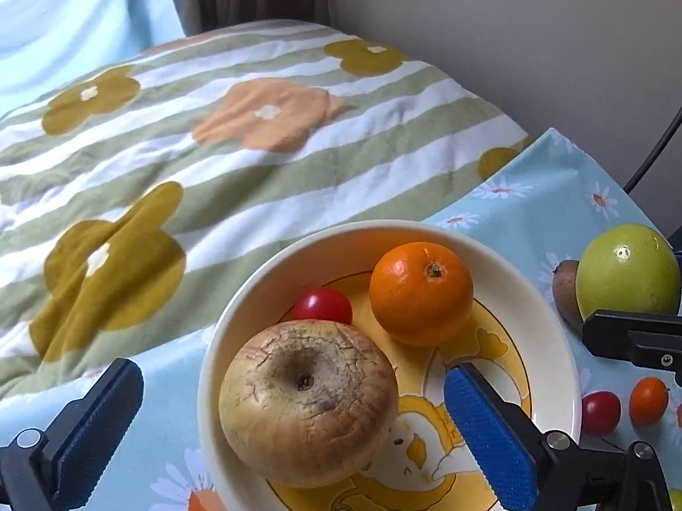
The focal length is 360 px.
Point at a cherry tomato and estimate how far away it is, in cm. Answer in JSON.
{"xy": [322, 302], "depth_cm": 18.1}
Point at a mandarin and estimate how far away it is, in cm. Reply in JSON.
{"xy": [419, 286], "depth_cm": 16.5}
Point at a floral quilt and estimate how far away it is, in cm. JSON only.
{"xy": [99, 225], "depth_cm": 49.1}
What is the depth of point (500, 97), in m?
0.771
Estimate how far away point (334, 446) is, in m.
0.110
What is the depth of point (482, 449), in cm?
7.9
